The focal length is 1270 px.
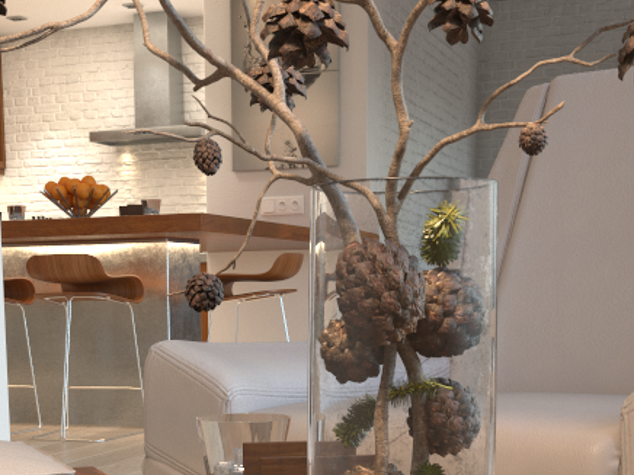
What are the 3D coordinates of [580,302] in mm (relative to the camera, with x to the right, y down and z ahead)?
(473, 121, 2358)

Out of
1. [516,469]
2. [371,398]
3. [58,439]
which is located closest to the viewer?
[371,398]

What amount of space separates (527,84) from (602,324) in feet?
28.1

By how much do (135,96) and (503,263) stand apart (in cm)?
854

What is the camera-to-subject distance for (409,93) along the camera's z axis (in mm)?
8584

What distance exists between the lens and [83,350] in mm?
5795

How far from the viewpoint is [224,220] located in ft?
17.9

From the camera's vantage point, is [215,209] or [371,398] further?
[215,209]

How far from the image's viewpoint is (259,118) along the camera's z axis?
7.79 meters

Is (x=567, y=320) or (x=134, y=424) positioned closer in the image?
(x=567, y=320)

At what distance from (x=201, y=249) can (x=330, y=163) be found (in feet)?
3.08

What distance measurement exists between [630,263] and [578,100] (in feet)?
1.19

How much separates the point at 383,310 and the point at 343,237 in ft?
0.17

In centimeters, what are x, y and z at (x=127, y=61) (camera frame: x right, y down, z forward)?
(-159, -143, 1110)

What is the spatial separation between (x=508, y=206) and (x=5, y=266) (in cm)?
387

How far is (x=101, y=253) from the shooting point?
5782mm

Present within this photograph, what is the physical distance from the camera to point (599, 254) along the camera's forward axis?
237cm

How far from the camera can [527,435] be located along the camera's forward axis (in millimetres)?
1663

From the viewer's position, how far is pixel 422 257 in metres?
0.77

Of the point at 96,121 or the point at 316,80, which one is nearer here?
the point at 316,80

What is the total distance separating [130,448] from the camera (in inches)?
194

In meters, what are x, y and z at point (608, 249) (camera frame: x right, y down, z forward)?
(0.52, 0.03, 2.37)

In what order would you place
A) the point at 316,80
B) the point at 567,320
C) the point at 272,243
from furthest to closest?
the point at 316,80 > the point at 272,243 > the point at 567,320
